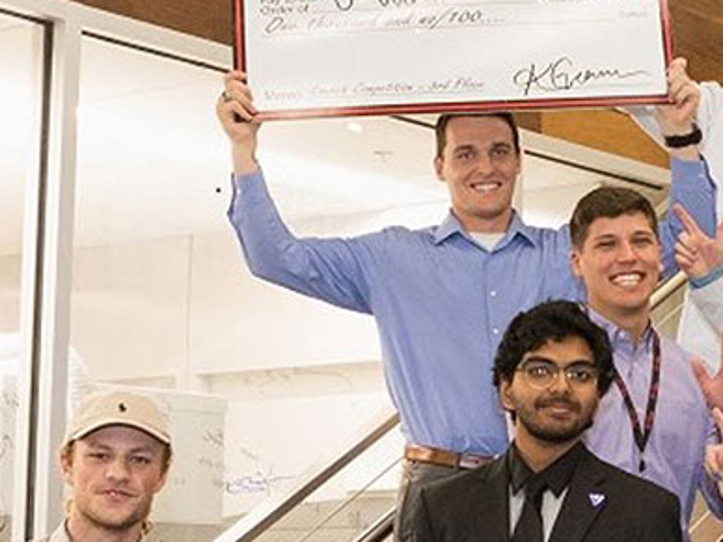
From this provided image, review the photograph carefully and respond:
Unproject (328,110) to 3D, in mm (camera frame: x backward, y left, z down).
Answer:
(-4017, 60, -293)

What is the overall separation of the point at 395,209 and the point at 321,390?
24.0 inches

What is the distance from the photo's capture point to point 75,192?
208 inches

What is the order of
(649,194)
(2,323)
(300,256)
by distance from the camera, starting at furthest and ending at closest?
(649,194) > (2,323) > (300,256)

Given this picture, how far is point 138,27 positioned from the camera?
5.41 meters

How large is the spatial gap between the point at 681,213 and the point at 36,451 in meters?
1.79

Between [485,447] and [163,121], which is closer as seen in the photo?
[485,447]

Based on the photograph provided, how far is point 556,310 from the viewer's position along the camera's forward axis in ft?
11.7

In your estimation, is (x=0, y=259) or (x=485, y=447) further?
(x=0, y=259)

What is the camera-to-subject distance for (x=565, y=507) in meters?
3.41

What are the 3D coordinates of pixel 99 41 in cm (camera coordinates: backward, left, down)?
(-538, 64, -56)

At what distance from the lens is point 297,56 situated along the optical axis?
4.06m

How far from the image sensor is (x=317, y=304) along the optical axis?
592 centimetres

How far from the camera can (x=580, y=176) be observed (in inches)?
270

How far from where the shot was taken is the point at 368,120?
20.2 ft

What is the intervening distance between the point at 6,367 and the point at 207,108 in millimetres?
978

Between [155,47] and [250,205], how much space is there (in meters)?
1.41

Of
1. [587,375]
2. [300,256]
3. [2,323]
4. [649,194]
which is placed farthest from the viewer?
[649,194]

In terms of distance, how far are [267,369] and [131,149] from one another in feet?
2.28

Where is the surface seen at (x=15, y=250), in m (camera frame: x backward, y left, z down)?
(-5.17, 0.80, -0.05)

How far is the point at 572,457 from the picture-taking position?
11.4 ft

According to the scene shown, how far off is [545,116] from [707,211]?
2.57 m
